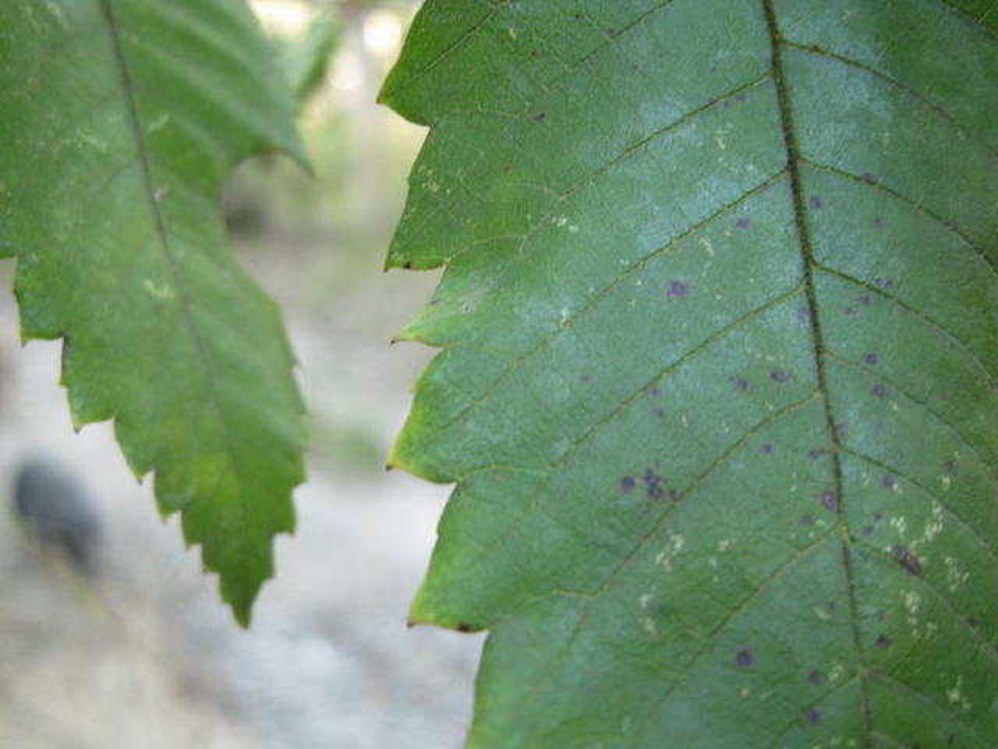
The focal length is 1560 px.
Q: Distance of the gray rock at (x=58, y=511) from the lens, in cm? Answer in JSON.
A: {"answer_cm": 134.7}
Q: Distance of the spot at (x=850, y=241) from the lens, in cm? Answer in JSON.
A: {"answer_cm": 57.1}
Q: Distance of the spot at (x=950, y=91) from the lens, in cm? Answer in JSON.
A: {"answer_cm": 57.4}
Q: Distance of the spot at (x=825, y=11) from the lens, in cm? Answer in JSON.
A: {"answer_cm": 57.6}
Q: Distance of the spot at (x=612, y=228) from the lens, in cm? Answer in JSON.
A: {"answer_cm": 57.1}
